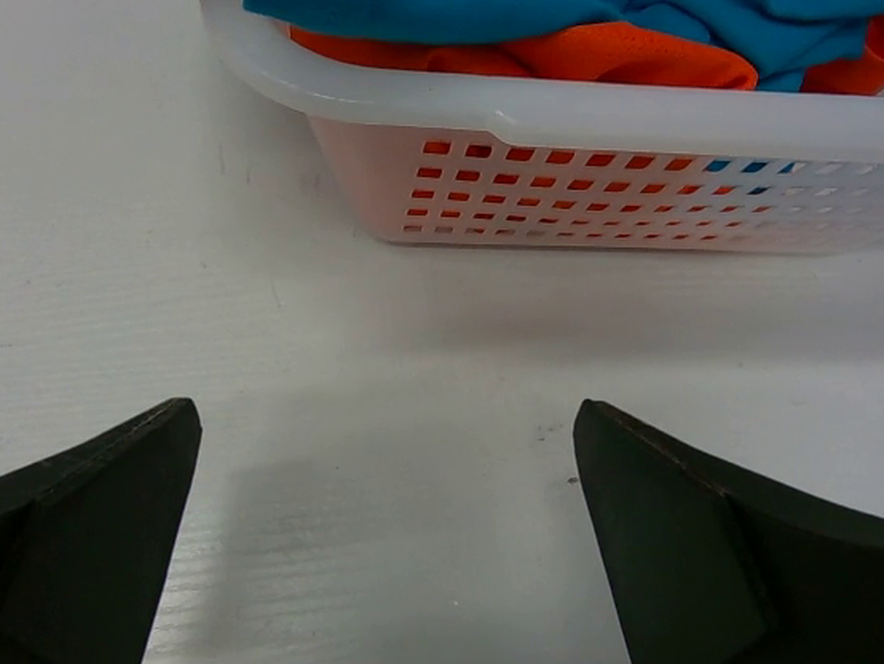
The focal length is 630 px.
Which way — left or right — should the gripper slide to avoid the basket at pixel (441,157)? Left
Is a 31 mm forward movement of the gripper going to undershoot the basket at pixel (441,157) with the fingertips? Yes
